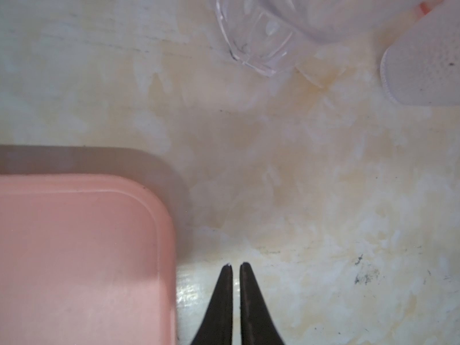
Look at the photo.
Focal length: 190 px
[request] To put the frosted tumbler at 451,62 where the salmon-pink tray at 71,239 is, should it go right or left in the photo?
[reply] left
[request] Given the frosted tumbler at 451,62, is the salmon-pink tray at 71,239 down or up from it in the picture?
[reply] down
